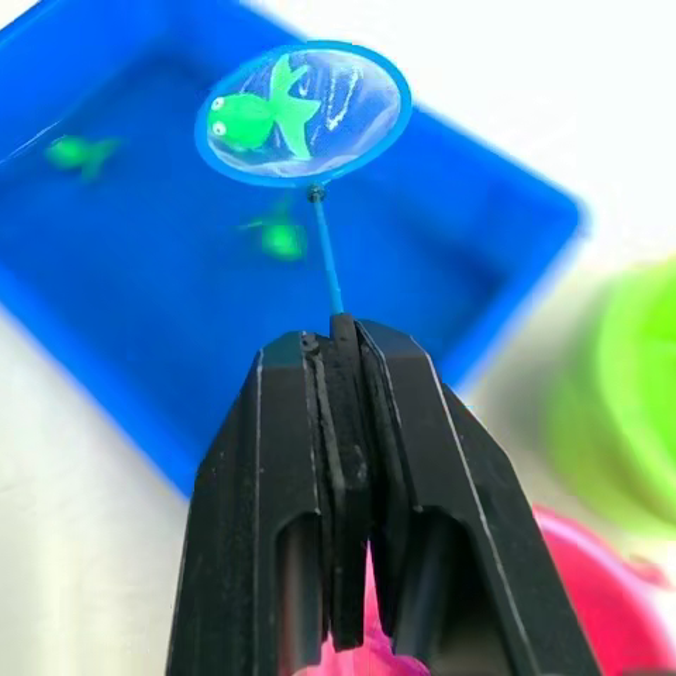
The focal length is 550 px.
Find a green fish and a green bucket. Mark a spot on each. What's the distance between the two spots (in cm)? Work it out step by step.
Green fish: at (242, 120), depth ≈ 19.6 cm
Green bucket: at (614, 426), depth ≈ 17.9 cm
Gap across the image ≈ 16.4 cm
Depth gap = 19.6 - 17.9 = 1.7 cm
Straight-line distance = sqrt(gap across the image^2 + depth gap^2) = sqrt(16.4^2 + 1.7^2) = 16.5 cm
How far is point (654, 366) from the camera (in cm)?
24.0
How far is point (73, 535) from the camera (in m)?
0.254
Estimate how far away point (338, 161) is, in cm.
18.9
